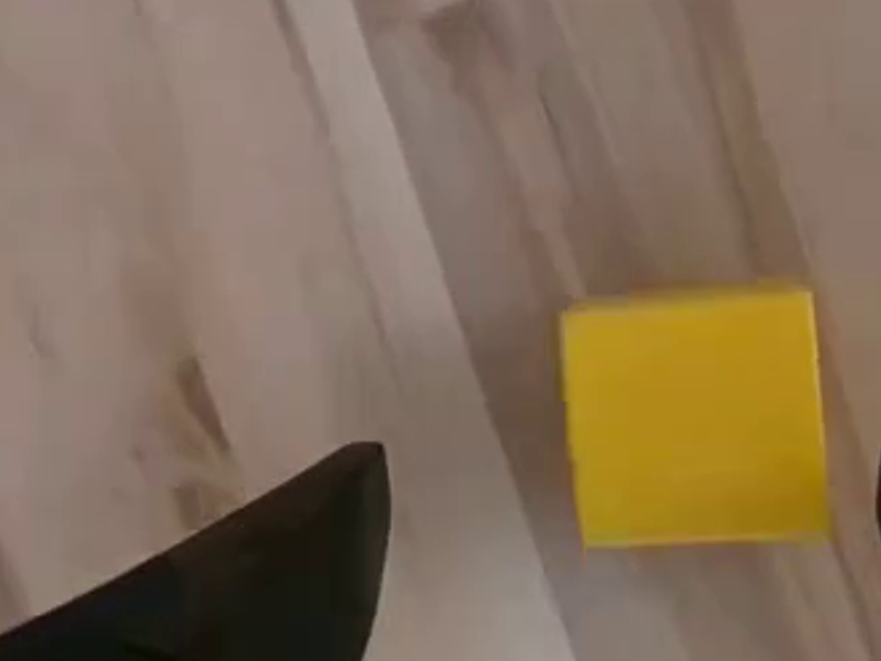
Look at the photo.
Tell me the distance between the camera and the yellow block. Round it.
About 10 cm.
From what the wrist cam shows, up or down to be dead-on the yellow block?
Up.
